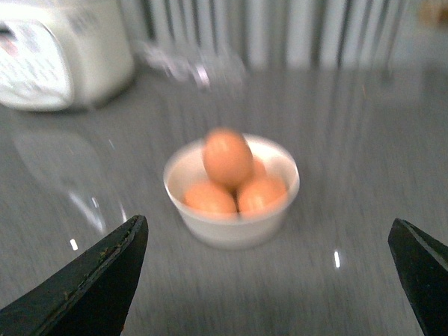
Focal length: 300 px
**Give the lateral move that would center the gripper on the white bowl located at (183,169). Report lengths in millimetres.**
left by 63 millimetres

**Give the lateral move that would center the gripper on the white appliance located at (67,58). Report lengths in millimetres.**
left by 258 millimetres

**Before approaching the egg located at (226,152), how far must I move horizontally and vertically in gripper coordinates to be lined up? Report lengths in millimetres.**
left by 19 millimetres, down by 49 millimetres

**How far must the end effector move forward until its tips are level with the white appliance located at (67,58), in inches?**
approximately 14.4 inches

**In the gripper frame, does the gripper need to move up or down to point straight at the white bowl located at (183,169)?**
down

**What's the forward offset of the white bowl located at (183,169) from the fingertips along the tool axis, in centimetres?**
approximately 17.0 centimetres

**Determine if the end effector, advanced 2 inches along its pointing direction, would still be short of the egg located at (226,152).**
yes

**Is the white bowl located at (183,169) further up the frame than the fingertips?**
yes

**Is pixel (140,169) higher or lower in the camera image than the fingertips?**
higher

